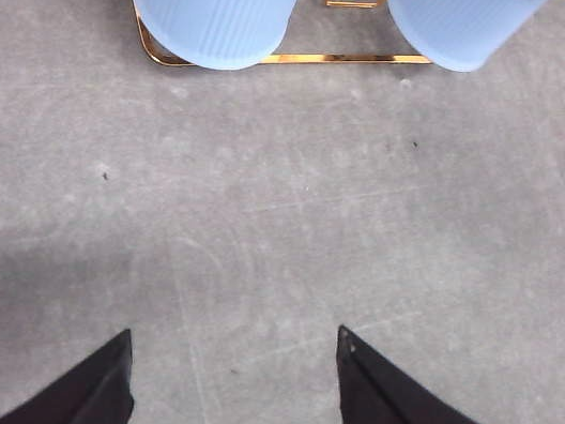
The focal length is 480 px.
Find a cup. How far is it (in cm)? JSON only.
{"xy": [220, 19], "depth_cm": 22.5}
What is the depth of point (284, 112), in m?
0.31
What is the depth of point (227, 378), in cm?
25.3
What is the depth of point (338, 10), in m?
0.35
